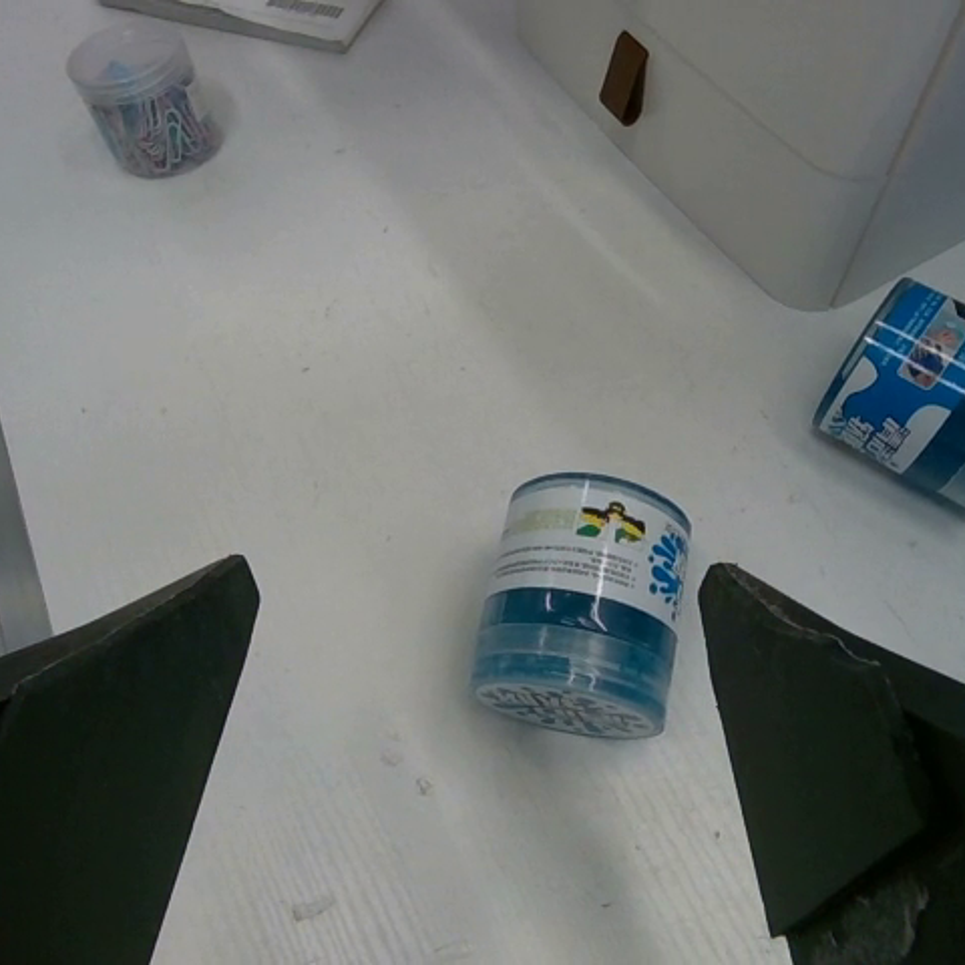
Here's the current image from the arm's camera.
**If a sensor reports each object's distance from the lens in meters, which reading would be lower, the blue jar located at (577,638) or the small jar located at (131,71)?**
the blue jar

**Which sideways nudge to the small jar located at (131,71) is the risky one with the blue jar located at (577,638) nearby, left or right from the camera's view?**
right

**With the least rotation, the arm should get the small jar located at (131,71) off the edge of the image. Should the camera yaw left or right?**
right

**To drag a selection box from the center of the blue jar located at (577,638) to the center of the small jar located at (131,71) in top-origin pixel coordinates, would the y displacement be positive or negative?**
negative

